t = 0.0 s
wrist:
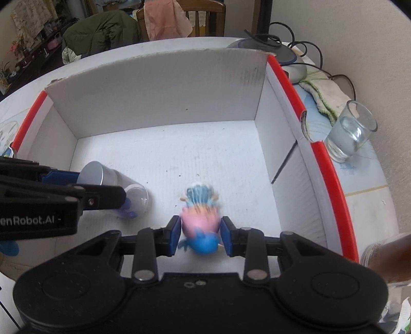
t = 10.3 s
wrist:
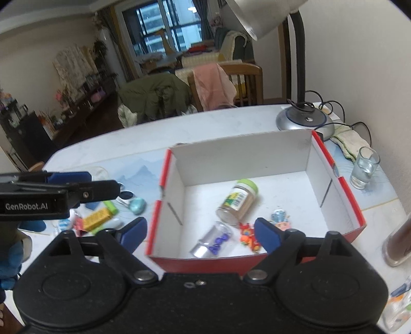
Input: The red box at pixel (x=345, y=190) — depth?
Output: Roughly 21.4 centimeters
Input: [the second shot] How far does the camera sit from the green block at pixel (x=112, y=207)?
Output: Roughly 41.0 centimeters
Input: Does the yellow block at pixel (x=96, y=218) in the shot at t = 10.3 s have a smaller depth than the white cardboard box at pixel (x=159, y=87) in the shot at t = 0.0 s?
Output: No
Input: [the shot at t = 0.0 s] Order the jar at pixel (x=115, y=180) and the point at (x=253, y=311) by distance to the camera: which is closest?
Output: The point at (x=253, y=311)
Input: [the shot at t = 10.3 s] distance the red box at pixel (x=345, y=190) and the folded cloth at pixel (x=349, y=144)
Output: Roughly 26.7 centimeters
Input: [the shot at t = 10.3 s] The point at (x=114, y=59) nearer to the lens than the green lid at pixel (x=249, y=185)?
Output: No
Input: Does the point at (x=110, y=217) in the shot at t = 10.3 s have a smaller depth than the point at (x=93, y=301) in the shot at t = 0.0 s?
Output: No
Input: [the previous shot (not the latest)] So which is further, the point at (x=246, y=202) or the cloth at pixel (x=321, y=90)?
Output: The cloth at pixel (x=321, y=90)
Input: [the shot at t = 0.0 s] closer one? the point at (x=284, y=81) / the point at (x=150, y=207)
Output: The point at (x=284, y=81)
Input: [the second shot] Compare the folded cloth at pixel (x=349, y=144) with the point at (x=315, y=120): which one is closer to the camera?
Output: The folded cloth at pixel (x=349, y=144)
